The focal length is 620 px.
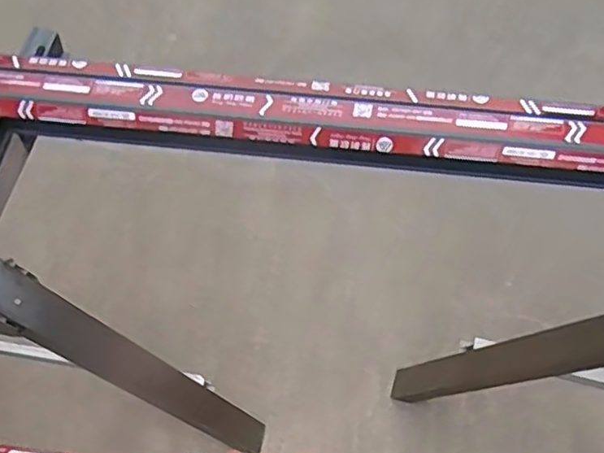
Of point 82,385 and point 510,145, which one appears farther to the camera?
point 82,385

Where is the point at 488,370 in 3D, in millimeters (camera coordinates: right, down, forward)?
(389, 303, 1263)

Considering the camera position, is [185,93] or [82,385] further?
[82,385]

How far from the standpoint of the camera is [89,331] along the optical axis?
3.517ft

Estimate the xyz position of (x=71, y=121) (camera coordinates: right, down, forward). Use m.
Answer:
(-0.344, -0.150, 0.955)

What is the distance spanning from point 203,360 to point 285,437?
29.6 cm

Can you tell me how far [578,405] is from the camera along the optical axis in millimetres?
1524

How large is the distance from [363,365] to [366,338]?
7.4 centimetres

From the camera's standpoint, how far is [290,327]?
162.8 cm

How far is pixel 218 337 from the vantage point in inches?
63.76

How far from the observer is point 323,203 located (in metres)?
1.802

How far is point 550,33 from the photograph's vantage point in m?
2.165

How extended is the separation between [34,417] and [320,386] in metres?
0.728

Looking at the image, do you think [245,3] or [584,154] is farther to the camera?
[245,3]

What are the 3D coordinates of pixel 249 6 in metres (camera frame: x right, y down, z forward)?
(-0.181, -0.744, 2.290)

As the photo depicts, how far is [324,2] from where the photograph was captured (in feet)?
7.624

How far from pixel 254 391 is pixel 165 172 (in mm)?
684

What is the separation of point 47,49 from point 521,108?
30.82 inches

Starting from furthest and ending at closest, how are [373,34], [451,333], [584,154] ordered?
[373,34]
[451,333]
[584,154]

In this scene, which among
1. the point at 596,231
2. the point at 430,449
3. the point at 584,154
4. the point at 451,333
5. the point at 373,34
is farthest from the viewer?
the point at 373,34

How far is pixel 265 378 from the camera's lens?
1.583 meters

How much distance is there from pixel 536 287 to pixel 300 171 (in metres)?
0.817

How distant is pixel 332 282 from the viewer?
1.671m
